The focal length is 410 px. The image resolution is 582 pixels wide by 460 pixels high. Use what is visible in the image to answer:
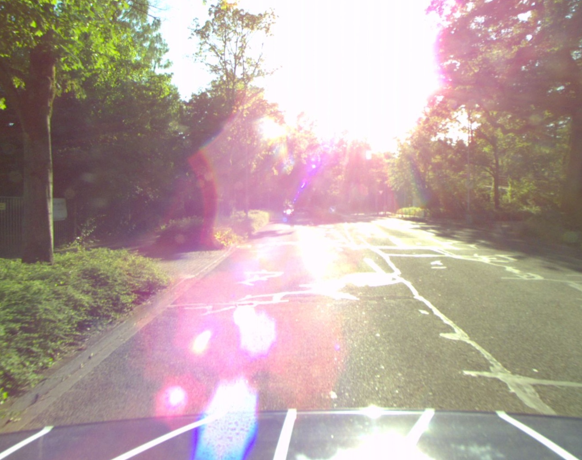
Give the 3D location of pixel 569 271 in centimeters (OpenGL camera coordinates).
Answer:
(758, -111, -1117)

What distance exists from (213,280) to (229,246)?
617 cm

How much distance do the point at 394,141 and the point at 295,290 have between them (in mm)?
43914

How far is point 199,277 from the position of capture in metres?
9.98

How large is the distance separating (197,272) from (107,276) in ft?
13.6

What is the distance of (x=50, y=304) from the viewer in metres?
4.69

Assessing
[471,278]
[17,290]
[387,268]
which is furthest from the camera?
[387,268]

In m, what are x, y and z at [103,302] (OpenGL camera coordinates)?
(-2.53, -0.96, -5.54)

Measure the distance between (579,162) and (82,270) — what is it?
81.2 feet

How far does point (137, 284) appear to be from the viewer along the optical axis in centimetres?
678

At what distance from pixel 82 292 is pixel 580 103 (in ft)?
69.0

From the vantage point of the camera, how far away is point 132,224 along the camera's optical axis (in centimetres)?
1976

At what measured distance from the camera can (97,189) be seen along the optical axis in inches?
549

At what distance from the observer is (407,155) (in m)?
50.7

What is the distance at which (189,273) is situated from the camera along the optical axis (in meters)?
10.5

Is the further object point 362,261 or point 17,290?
point 362,261

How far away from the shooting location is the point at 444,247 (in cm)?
1716

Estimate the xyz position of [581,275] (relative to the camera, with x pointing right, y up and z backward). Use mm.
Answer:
(7509, -1154, -10604)

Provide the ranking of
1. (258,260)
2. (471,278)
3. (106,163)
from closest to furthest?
(471,278), (258,260), (106,163)

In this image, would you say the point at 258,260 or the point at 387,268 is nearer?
the point at 387,268

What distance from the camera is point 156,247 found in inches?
603

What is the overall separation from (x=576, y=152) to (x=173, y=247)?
21.8 meters
